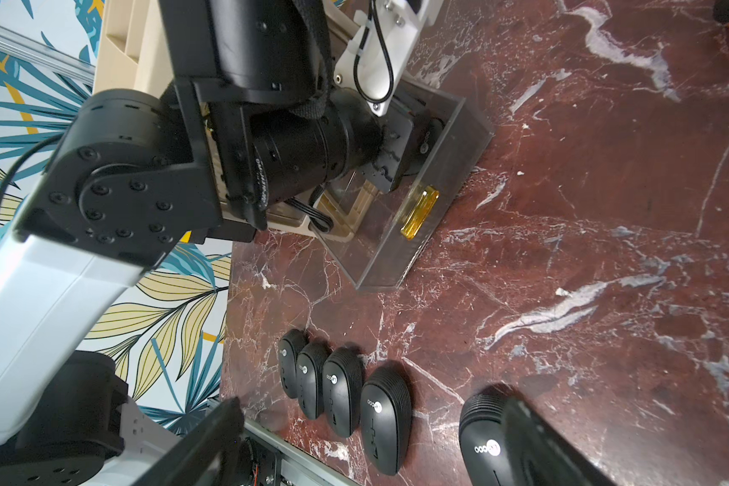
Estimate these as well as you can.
Measured across, the mouse at (386, 412) comes to 5.7 centimetres.
The mice at (293, 341) and the mouse at (386, 412) differ in depth, and the closer of them is the mouse.
